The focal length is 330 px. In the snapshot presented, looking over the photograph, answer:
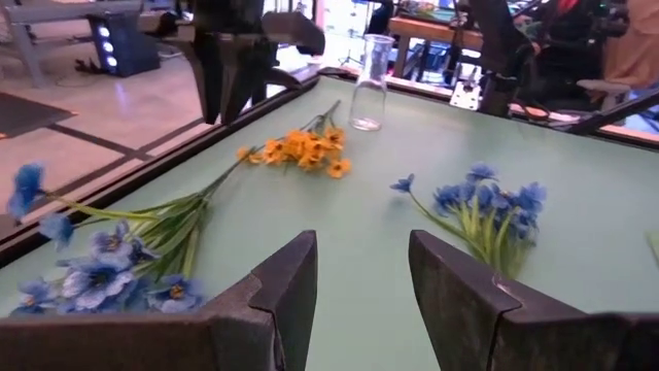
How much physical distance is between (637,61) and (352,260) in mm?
2027

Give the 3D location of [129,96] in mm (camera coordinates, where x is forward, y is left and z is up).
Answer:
(2613, 1610, 728)

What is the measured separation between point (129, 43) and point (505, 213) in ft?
11.405

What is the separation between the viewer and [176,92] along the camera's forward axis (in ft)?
9.104

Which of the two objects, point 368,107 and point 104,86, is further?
point 104,86

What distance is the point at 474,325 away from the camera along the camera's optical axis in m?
0.066

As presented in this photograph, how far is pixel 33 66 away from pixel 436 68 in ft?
10.812

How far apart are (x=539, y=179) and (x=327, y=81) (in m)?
0.457

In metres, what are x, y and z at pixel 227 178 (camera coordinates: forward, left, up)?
(0.396, 0.126, 0.012)

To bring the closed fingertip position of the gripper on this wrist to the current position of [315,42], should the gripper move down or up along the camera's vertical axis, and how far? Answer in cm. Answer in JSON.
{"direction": "up", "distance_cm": 14.5}

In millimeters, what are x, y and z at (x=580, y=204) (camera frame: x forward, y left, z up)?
(430, -323, -21)

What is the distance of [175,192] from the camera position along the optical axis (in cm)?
36.2

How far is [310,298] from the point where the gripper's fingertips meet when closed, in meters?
0.028

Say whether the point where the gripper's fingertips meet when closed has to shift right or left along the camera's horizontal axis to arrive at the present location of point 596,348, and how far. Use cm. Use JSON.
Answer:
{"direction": "right", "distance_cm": 2.1}

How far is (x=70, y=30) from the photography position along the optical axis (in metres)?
3.026

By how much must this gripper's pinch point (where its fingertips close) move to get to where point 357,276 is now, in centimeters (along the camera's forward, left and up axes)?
(18.6, -1.2, -5.9)

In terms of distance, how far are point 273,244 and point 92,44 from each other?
12.536ft

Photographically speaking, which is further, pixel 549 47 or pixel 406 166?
pixel 549 47

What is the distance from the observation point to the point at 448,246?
9.1 centimetres

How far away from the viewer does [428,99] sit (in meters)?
0.702

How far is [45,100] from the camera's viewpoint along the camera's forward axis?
7.865 ft

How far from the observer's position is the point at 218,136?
46.3cm

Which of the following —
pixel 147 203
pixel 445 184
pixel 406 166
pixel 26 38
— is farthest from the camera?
pixel 26 38

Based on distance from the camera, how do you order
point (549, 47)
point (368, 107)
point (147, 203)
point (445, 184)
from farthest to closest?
point (549, 47), point (368, 107), point (445, 184), point (147, 203)

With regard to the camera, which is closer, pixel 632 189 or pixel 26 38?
pixel 632 189

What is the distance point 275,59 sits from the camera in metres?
0.313

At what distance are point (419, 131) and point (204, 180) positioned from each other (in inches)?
14.09
